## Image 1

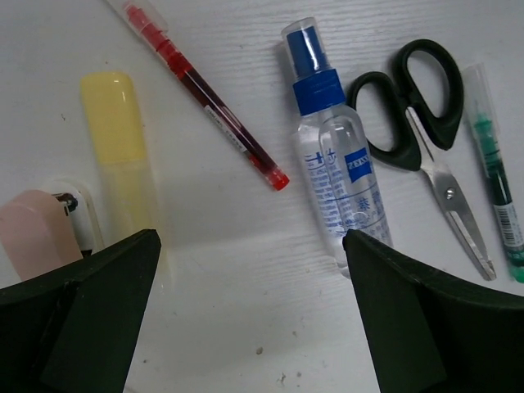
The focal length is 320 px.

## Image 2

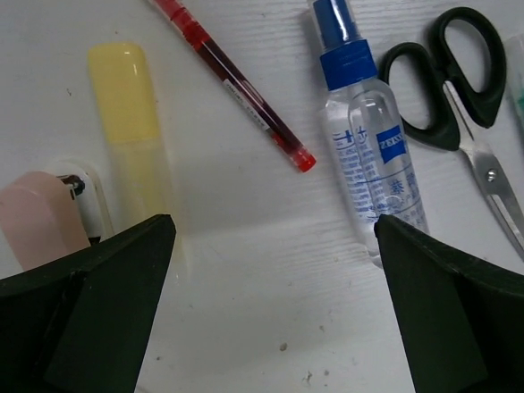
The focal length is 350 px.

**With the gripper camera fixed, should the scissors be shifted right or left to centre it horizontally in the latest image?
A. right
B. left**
B

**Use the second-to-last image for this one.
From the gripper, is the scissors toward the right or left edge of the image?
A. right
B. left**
A

